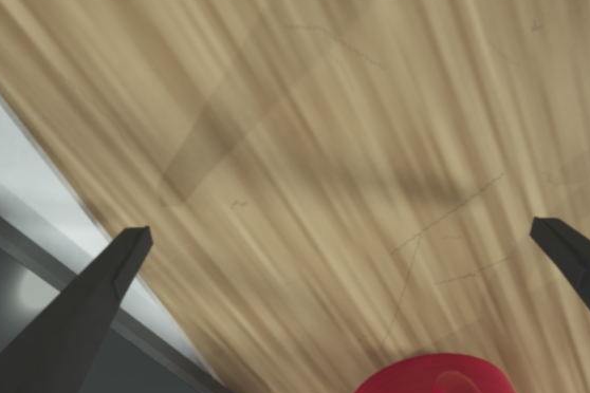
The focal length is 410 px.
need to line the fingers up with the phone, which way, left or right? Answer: Left.
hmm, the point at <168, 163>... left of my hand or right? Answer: Left.
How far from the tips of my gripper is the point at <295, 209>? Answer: 1.6 cm.
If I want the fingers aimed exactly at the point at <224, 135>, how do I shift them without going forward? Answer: 3.2 cm left; 2.6 cm up.
